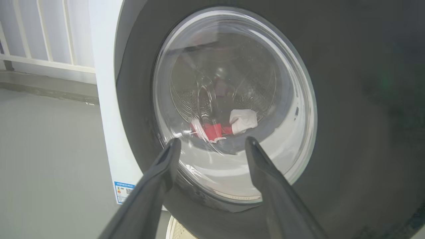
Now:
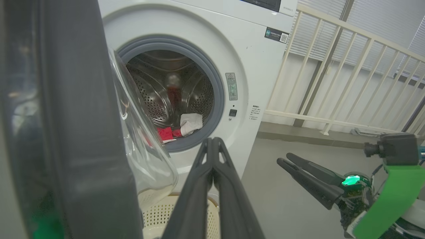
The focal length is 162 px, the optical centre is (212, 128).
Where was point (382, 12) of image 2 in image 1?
out of view
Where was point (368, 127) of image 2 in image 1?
out of view
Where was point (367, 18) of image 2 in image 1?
out of view
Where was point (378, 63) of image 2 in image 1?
out of view
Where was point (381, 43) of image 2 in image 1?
out of view
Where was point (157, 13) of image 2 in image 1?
out of view
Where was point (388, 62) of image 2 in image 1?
out of view
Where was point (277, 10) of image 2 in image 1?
out of view
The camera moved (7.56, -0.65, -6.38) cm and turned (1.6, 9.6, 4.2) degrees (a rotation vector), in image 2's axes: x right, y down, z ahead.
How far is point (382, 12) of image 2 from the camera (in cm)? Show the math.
Same point in image 1: out of view, so can't triangulate
Depth by eye ≈ 122.4 cm
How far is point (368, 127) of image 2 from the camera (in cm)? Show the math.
Same point in image 1: out of view, so can't triangulate
Depth by eye ≈ 171.6 cm
